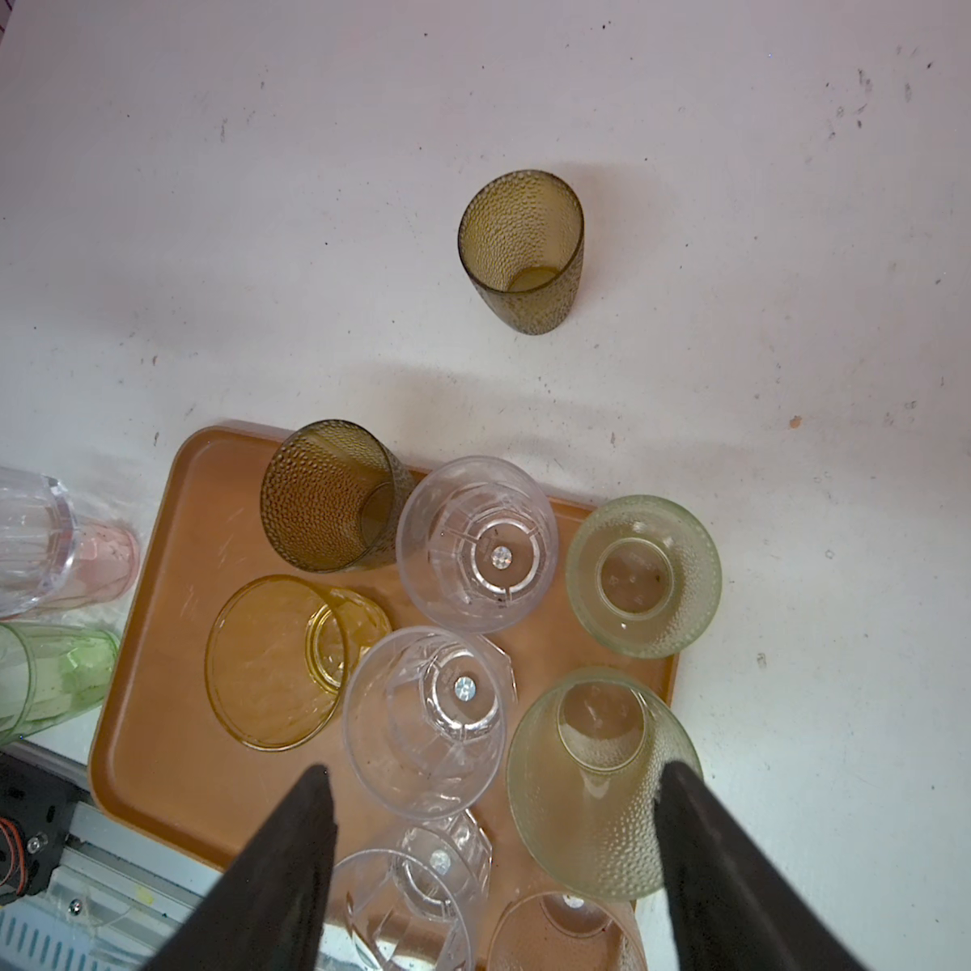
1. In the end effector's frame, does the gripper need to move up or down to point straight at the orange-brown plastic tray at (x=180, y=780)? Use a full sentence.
For pointing at the orange-brown plastic tray at (x=180, y=780), the required vertical shift in the tool frame is down.
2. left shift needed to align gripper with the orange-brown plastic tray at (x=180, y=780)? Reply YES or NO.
YES.
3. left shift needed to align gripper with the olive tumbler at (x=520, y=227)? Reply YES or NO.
NO.
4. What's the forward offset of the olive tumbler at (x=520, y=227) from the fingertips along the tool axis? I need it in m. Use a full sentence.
The olive tumbler at (x=520, y=227) lies ahead of the gripper tips, along the gripper axis, by 0.323 m.
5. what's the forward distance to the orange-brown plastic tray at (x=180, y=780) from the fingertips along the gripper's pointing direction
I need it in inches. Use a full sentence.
The axial distance from the jaws to the orange-brown plastic tray at (x=180, y=780) is 7.7 in.
